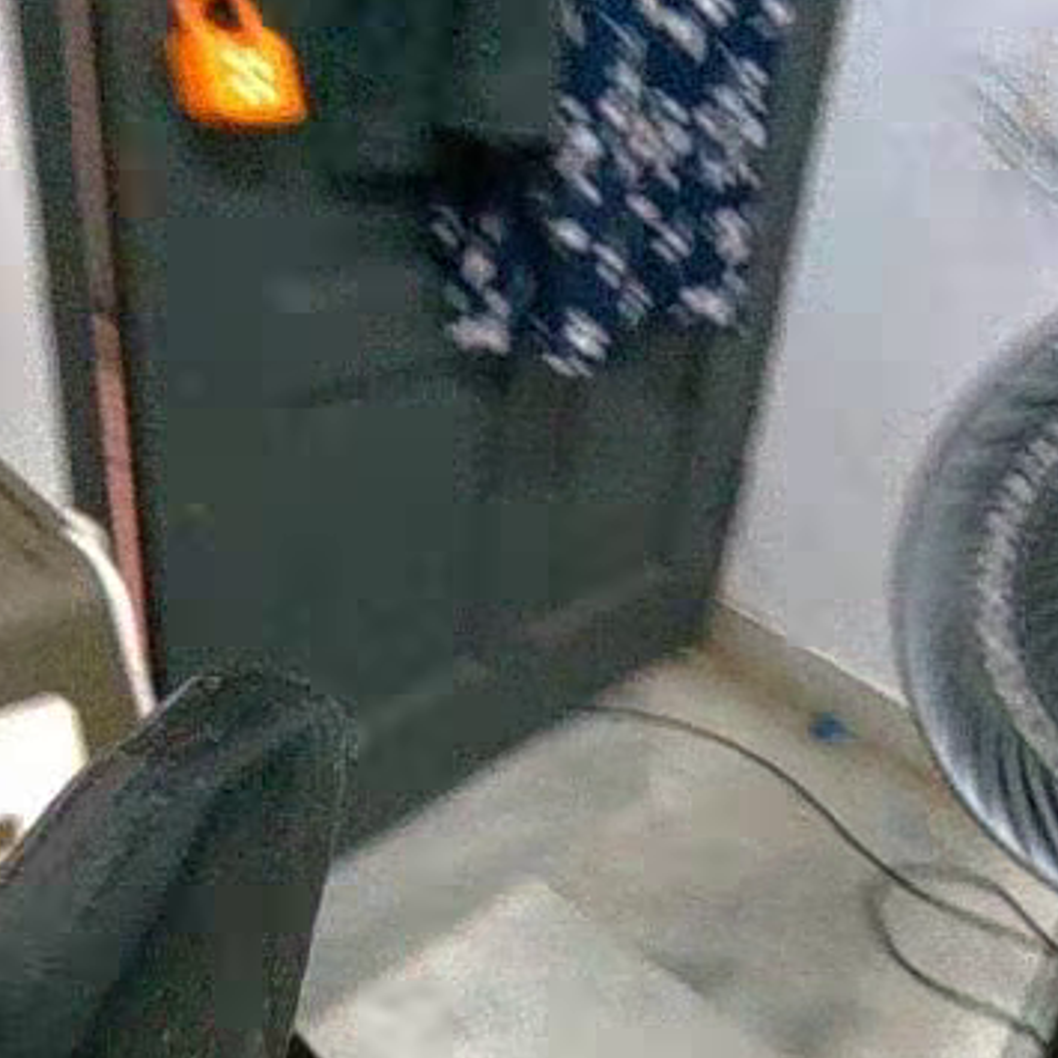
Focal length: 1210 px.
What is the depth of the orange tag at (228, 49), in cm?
68.7
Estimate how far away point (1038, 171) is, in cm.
113.4
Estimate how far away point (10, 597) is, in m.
0.311
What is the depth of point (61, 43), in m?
0.667
